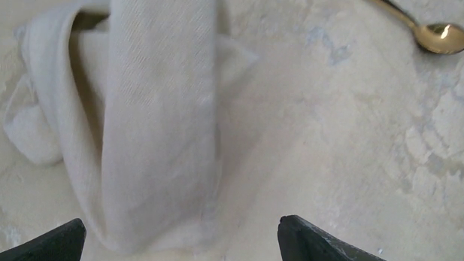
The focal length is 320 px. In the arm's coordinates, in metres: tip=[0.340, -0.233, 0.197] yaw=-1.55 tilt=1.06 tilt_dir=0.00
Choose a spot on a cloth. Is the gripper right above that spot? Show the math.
Cloth: at (135, 71)
Spot straight below the gripper: (185, 235)
Gap right in the picture ≈ -0.035 m
Gap up in the picture ≈ 0.102 m
Picture right, in the arm's axes = (cos(yaw), sin(yaw)) = (cos(-1.55), sin(-1.55)) = (0.021, -1.000)
Picture up, in the arm's axes = (-sin(yaw), cos(yaw)) = (1.000, 0.021)
Move = gap right * picture right + gap up * picture up = -0.035 * (0.021, -1.000) + 0.102 * (1.000, 0.021) = (0.101, 0.037) m
New position = tip + move = (0.340, -0.233) + (0.101, 0.037) = (0.441, -0.196) m
Distance to move = sqrt(0.101^2 + 0.037^2) = 0.108 m
Lined up (within 0.02 m)? 0.108 >= 0.02, so no
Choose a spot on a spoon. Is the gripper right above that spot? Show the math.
Spoon: at (443, 37)
Spot straight below the gripper: (185, 235)
Gap right in the picture ≈ 0.294 m
Gap up in the picture ≈ 0.226 m
Picture right, in the arm's axes = (cos(yaw), sin(yaw)) = (cos(-1.55), sin(-1.55)) = (0.021, -1.000)
Picture up, in the arm's axes = (-sin(yaw), cos(yaw)) = (1.000, 0.021)
Move = gap right * picture right + gap up * picture up = 0.294 * (0.021, -1.000) + 0.226 * (1.000, 0.021) = (0.232, -0.289) m
New position = tip + move = (0.340, -0.233) + (0.232, -0.289) = (0.572, -0.522) m
Distance to move = sqrt(0.232^2 + (-0.289)^2) = 0.371 m
Lined up (within 0.02 m)? 0.371 >= 0.02, so no
